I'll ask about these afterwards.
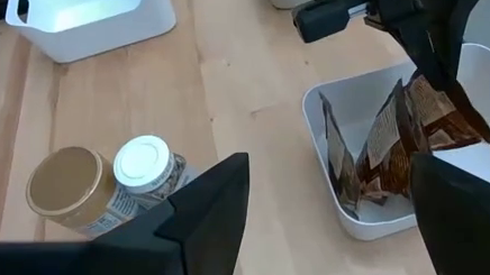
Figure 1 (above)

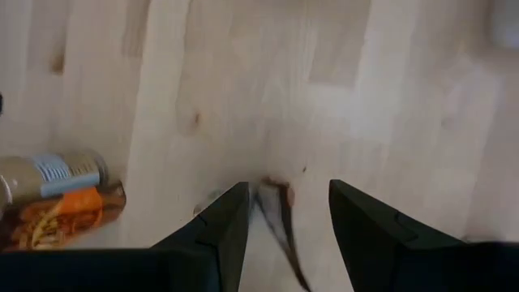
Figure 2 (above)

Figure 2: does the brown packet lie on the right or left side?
left

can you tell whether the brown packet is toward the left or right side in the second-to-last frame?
right

